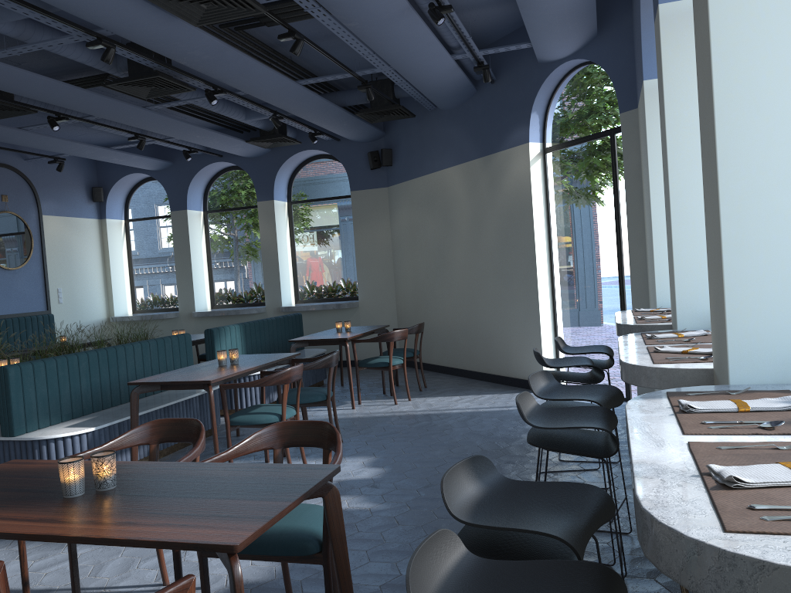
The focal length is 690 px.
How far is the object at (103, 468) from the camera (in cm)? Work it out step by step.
Edges: (102, 451), (107, 490)
Actual size: about 13.1 cm
Apparent size = sqrt((107 - 102)^2 + (490 - 451)^2) = 39 px
Depth = focal length * actual size / apparent size = 690 * 13.1 / 39 = 231.8 cm
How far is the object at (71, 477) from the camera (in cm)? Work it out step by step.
Edges: (70, 457), (72, 497)
Actual size: about 13.4 cm
Apparent size = sqrt((72 - 70)^2 + (497 - 457)^2) = 40 px
Depth = focal length * actual size / apparent size = 690 * 13.4 / 40 = 231.2 cm
